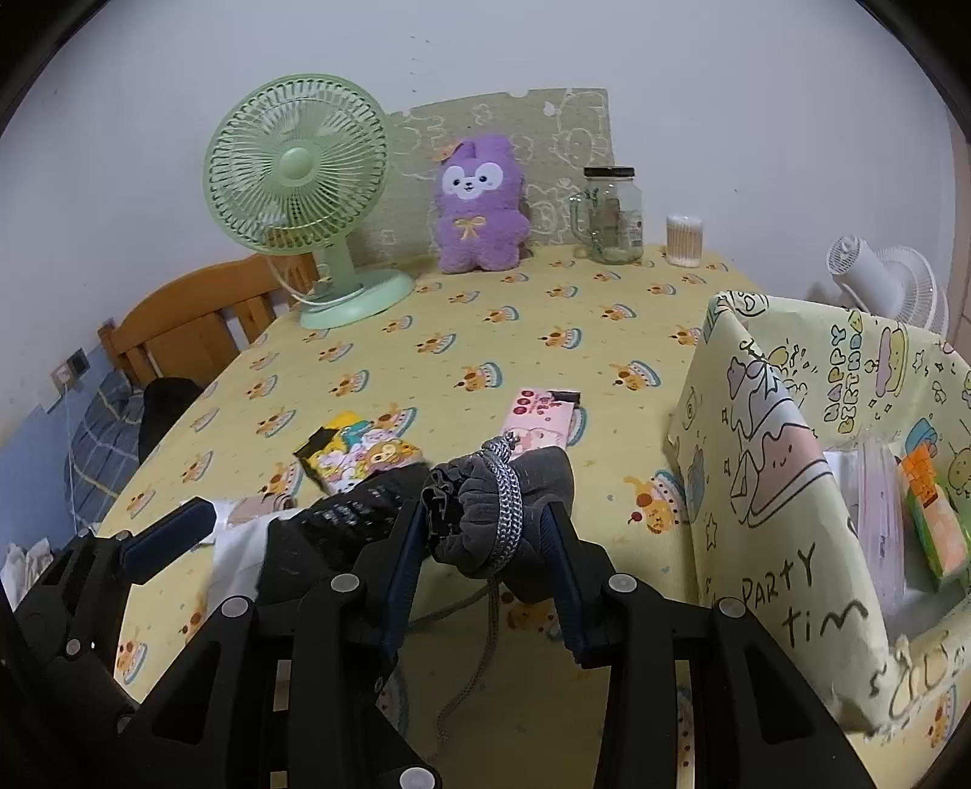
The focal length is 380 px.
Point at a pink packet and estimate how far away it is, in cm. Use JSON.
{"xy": [544, 413], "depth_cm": 22.8}
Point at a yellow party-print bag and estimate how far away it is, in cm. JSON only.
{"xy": [783, 486], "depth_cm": 6.8}
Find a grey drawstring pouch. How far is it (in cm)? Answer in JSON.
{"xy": [504, 510], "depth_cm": 10.5}
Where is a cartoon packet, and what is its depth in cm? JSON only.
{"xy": [358, 456], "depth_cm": 20.1}
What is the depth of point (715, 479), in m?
0.117
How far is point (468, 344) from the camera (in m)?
0.336
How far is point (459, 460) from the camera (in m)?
0.121
